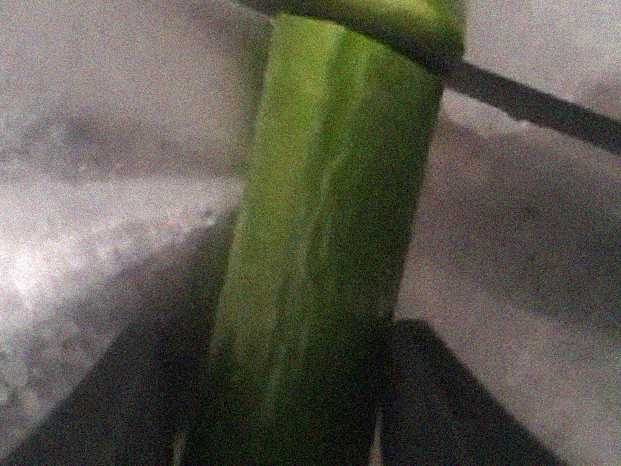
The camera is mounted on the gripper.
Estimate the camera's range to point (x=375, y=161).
11.1 centimetres
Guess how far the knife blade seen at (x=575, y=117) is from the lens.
14.3 centimetres
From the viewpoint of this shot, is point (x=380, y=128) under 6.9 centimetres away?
No
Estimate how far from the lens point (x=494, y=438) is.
9.4 centimetres
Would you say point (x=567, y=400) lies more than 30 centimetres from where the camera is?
No
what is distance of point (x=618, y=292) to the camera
14.7 centimetres
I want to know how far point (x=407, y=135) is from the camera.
11.3 centimetres
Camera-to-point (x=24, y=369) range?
12.6 centimetres
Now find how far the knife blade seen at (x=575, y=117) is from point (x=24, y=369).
9.2 centimetres
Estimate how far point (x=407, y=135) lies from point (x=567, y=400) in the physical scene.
5.7 centimetres
